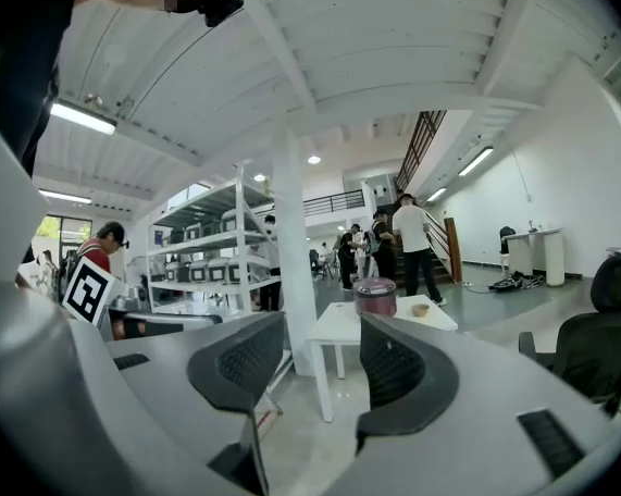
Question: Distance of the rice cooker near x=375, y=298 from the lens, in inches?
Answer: ~32.5 inches

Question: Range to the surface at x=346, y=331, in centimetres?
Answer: ~87.0 centimetres

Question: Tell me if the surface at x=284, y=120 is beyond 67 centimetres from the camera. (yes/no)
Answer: yes

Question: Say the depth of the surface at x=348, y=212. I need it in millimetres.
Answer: ~7154 millimetres

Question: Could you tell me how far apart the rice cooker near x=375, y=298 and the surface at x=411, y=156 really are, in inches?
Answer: ~197.0 inches

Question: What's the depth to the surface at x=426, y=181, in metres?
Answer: ~3.361 metres

